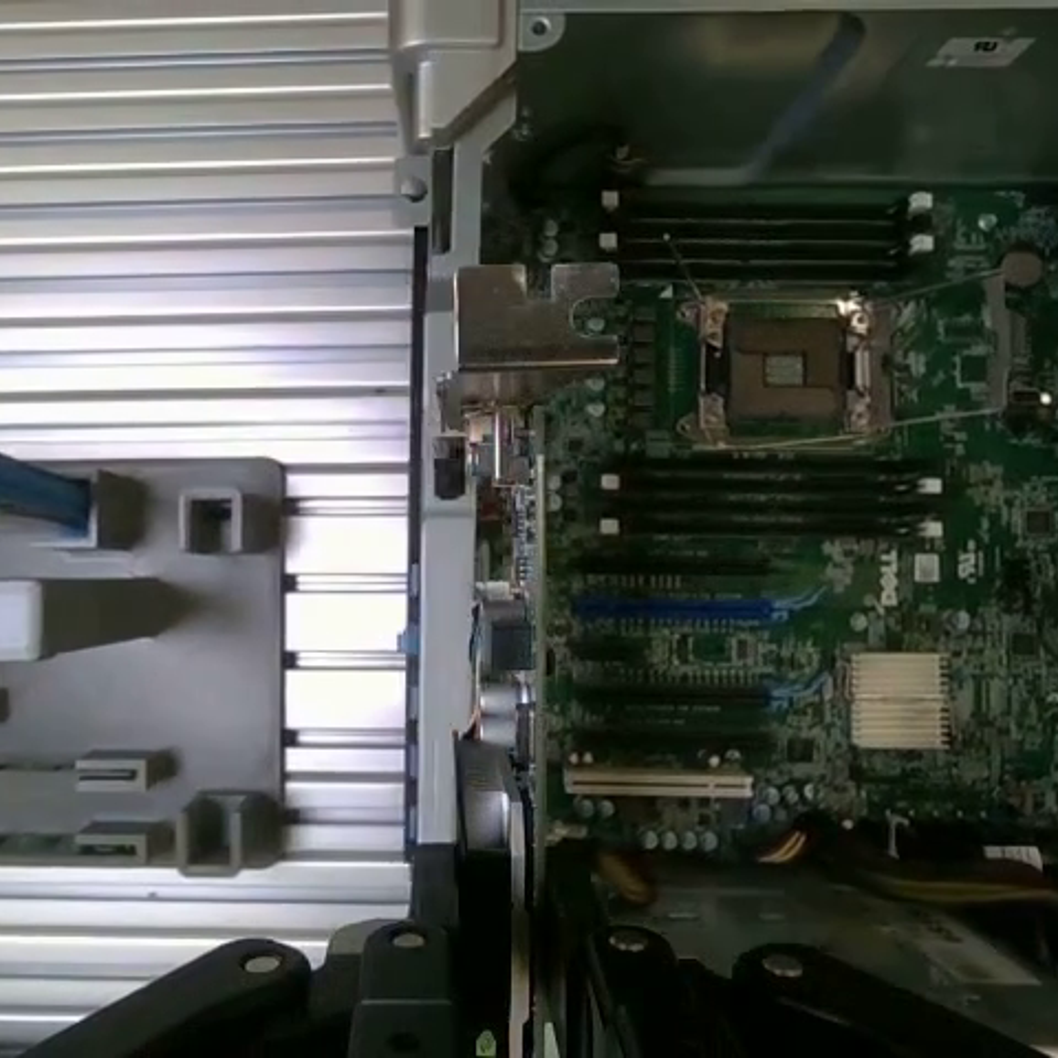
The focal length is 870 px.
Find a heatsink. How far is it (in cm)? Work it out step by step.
Location: (900, 695)
Endpoints: (851, 702), (948, 702)
Span in the image = 948 - 851 = 97 px
True span: about 4.4 cm
Distance from the camera = focal length * true span / span in the image = 870 * 4.4 / 97 = 39.5 cm
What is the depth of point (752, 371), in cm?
41.5
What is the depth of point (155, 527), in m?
0.44
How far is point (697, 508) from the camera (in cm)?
41.3
